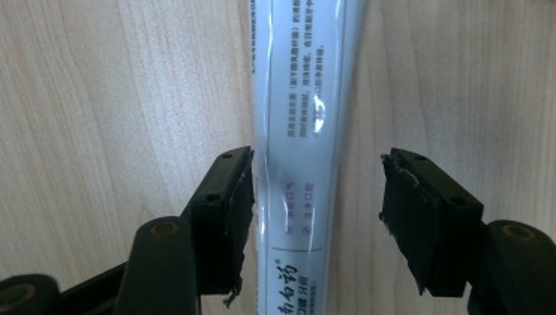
[request] As seen in the photo, which lies farther from the camera: the spot at pixel (498, 230) or the tube @ (304, 129)?
[reply] The tube @ (304, 129) lies farther out.
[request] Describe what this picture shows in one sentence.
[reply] A white tube printed with Chinese characters lies on a light wood-grain surface between the two open black fingers of a gripper.
[request] Which is the more faraway one, the spot at pixel (42, 135) or the spot at pixel (342, 36)?
[reply] The more distant is the spot at pixel (42, 135).
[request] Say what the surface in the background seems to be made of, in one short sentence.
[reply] It seems to be made of light wood or a wood-look laminate.
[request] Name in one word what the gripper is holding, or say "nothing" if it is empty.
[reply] Nothing
